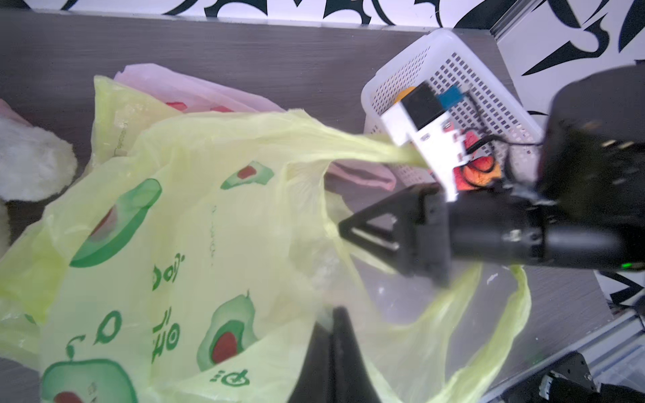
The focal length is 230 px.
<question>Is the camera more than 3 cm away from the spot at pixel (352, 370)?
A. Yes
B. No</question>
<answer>A</answer>
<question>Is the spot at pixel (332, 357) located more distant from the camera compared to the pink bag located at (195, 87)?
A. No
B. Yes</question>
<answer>A</answer>
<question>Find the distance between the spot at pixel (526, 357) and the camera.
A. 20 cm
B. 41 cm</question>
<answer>B</answer>
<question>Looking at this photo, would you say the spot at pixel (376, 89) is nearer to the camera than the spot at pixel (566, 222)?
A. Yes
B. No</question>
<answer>B</answer>
